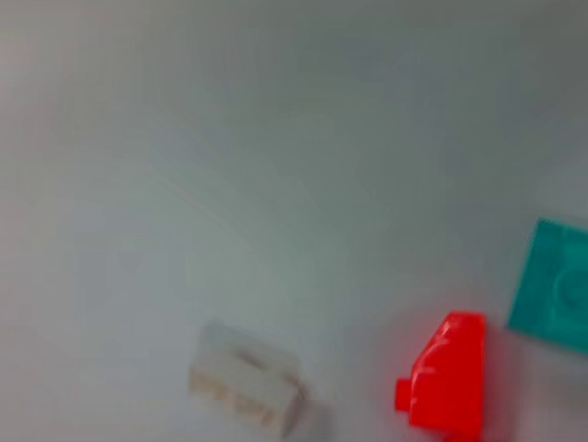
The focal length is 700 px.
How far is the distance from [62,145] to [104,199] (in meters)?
0.024

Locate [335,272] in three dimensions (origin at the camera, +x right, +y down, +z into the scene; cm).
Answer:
(1.2, 1.6, 21.0)

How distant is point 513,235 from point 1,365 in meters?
0.161

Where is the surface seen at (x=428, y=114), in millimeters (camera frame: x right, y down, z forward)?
(41, -32, 214)

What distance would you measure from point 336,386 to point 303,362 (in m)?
0.012

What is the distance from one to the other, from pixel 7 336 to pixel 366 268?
0.376ft

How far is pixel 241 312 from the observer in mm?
213

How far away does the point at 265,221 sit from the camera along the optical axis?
0.217 meters

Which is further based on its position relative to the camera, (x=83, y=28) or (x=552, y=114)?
(x=83, y=28)

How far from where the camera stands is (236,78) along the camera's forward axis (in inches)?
8.94

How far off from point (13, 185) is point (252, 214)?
0.265ft

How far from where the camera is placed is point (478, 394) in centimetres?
18.4

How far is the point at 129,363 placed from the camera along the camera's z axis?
8.48 inches

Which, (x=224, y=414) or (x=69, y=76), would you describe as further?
(x=69, y=76)

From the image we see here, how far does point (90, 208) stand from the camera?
227 mm

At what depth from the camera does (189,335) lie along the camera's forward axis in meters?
0.214

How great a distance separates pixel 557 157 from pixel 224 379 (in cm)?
11.6

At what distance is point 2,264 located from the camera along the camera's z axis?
0.228m

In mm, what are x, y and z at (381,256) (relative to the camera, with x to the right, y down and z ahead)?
(26, 11, 209)

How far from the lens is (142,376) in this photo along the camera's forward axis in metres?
0.214
